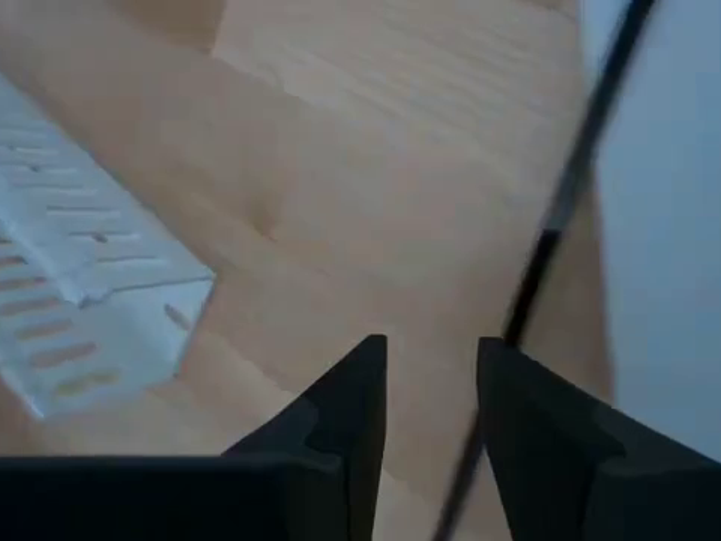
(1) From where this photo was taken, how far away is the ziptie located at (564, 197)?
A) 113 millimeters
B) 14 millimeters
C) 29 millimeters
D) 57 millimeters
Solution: A
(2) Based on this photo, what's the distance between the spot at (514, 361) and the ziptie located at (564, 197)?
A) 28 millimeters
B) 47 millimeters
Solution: B
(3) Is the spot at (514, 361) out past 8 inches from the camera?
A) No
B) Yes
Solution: A
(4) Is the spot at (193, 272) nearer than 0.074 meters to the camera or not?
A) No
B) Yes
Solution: A
